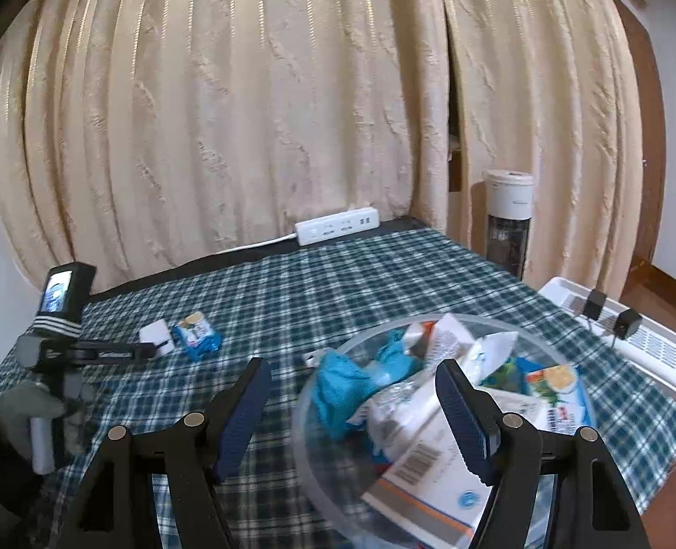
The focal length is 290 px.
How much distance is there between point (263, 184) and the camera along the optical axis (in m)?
0.577

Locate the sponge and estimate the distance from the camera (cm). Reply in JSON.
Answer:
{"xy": [156, 336], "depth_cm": 32.0}

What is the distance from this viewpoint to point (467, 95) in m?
0.503

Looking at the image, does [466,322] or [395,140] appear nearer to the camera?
[466,322]

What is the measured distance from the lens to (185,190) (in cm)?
53.3

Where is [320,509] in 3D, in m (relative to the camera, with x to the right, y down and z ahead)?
(-0.012, 0.132, 0.122)

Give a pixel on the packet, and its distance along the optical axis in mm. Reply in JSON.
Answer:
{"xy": [196, 335], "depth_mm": 320}

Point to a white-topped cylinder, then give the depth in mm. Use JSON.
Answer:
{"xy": [510, 221], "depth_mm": 571}

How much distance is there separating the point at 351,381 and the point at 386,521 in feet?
0.346

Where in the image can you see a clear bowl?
(332, 502)

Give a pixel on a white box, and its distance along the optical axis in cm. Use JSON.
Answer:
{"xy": [433, 482], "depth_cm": 11.2}

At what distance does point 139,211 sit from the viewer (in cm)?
52.8

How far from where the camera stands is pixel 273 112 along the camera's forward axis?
50.9 centimetres

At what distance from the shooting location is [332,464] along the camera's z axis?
0.586 feet

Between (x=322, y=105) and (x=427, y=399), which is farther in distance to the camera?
(x=322, y=105)

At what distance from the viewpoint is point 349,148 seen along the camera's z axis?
57.0 cm

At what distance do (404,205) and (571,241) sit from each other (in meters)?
0.581

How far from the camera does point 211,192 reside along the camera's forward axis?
0.550 m

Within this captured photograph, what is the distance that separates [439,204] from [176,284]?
23.28 inches

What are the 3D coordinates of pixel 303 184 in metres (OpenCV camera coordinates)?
(-0.076, -0.194, 0.596)

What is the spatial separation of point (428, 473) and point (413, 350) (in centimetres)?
12.0

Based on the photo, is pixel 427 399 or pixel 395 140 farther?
pixel 395 140
